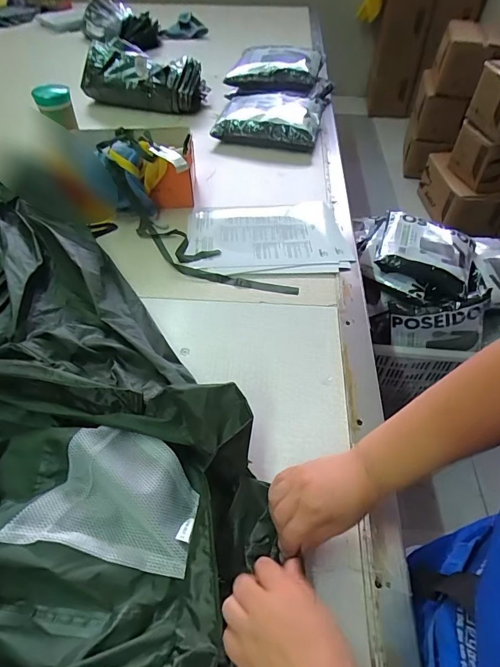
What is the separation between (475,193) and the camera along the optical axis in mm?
2370

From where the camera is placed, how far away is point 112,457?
44.9 centimetres

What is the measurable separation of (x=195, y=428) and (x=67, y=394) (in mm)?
184

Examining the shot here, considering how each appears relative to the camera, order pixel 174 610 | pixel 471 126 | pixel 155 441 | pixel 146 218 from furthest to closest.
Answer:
pixel 471 126 > pixel 146 218 > pixel 155 441 > pixel 174 610

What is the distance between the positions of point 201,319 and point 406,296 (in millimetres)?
768

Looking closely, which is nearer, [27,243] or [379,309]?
[27,243]

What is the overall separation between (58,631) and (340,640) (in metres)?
0.265

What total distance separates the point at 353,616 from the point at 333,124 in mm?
1220

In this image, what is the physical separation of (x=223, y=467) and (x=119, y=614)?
170 millimetres

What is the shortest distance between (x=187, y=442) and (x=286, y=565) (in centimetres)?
17.0

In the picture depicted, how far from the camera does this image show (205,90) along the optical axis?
122.0 cm

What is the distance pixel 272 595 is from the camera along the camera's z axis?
33.8 centimetres

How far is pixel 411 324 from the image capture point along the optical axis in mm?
1170

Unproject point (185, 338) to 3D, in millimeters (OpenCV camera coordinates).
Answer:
(-104, 8, 627)

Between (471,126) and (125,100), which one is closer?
(125,100)

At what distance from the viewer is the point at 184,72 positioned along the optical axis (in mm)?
1112

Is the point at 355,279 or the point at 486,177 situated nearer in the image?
the point at 355,279

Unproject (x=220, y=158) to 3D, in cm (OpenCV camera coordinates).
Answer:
(-7.9, -46.7, 104.8)

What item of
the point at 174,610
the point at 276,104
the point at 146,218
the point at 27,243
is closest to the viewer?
the point at 174,610

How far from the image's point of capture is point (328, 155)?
3.594 feet

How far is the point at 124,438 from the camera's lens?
475 mm

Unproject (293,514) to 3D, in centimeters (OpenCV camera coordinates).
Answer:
(4.4, 18.3, 39.8)

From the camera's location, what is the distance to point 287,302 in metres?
0.694
